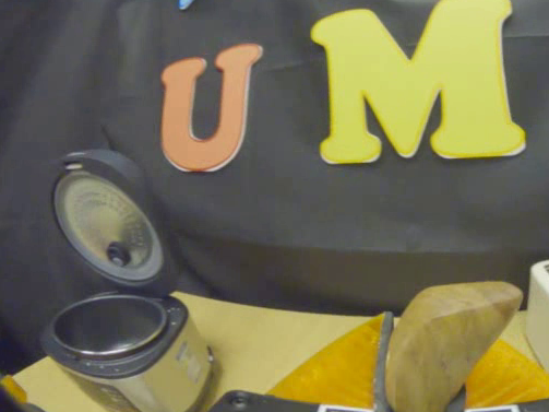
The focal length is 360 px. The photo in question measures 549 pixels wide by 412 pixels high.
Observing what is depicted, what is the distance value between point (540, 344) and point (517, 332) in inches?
4.15

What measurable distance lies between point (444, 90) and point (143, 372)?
62.2 centimetres

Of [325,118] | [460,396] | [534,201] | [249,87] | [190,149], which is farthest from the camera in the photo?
[190,149]

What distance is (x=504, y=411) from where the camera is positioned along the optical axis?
56 mm

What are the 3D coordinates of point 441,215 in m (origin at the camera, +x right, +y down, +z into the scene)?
(0.266, 0.019, 0.530)

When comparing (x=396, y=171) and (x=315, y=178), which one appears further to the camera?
(x=315, y=178)

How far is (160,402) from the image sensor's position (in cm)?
37.1

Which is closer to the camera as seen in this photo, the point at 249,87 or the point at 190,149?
the point at 249,87

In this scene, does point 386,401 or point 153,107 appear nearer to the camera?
point 386,401

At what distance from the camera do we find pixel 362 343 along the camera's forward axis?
0.369 ft

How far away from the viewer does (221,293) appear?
0.870 m

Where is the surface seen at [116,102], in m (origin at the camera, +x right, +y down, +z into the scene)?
(-0.514, -0.327, 0.979)

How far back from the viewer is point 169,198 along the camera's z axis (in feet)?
2.918

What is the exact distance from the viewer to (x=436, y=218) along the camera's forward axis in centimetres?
53.6

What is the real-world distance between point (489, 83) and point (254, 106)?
462 millimetres

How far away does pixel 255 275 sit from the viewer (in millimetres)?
782

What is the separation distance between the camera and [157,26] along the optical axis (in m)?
0.915

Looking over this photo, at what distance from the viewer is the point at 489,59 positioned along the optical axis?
43.3cm

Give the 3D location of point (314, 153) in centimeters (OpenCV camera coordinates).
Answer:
(7.3, -11.0, 65.3)

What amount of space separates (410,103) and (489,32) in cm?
18.8

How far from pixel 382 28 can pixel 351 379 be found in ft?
2.029

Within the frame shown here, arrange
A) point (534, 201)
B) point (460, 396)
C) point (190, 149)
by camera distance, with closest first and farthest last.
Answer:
point (460, 396)
point (534, 201)
point (190, 149)

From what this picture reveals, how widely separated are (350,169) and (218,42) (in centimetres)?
49.5
